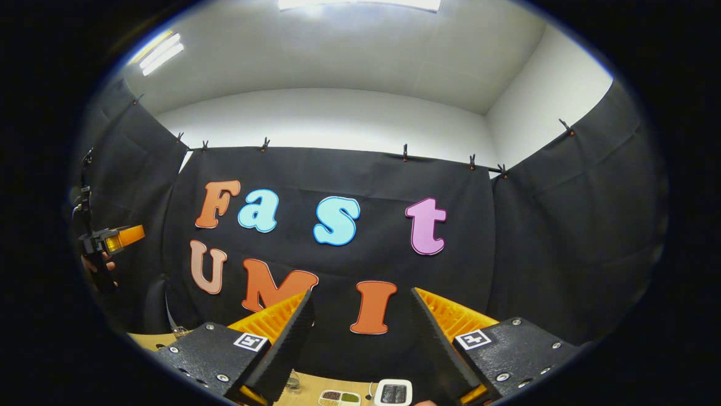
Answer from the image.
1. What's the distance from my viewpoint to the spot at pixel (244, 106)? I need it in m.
1.618 m
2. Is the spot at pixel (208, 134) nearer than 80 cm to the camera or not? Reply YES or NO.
NO
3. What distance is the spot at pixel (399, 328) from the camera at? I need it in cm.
63.3 cm
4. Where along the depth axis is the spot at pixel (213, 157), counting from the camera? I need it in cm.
80.8 cm
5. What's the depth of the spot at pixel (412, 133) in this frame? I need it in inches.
63.4 in
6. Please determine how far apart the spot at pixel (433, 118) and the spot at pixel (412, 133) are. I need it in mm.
318 mm
